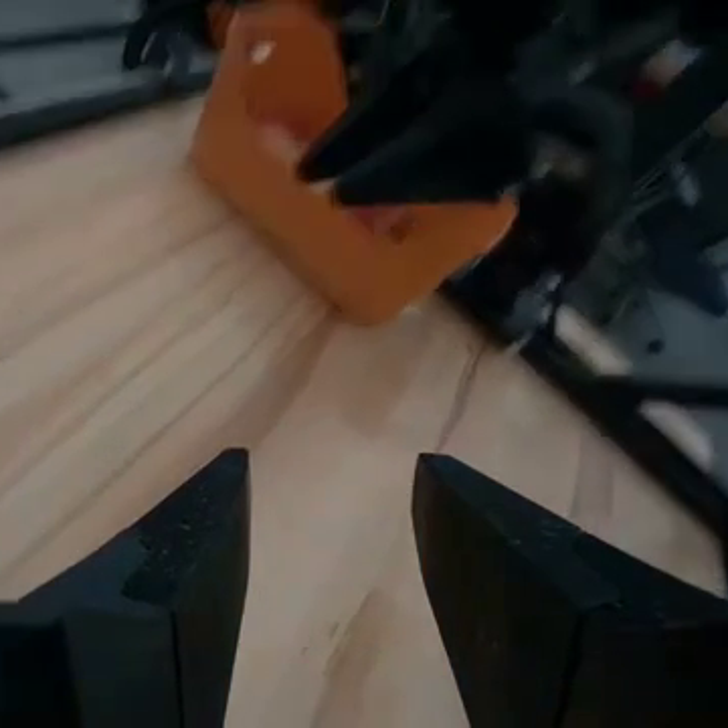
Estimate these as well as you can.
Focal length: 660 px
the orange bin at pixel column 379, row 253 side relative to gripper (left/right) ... Right.
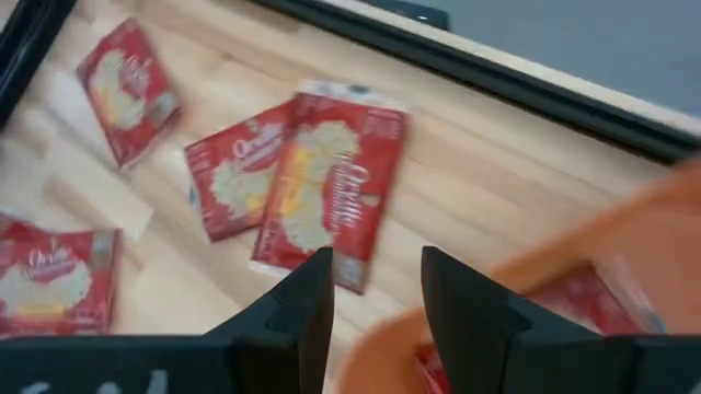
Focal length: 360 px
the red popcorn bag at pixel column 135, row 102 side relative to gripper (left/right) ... Left.
